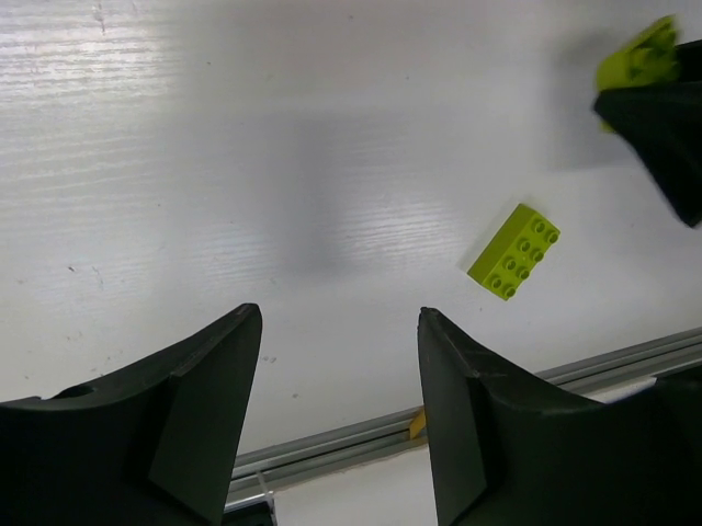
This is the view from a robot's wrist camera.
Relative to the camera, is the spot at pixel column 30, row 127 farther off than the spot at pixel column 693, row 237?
no

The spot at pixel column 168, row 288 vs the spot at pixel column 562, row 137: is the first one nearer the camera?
yes

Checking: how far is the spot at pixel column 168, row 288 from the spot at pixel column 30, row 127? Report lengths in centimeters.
10.4

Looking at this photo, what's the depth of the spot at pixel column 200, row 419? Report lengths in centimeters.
9.1

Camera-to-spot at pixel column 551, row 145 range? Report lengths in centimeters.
29.5

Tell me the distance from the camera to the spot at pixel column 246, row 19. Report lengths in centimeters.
20.9

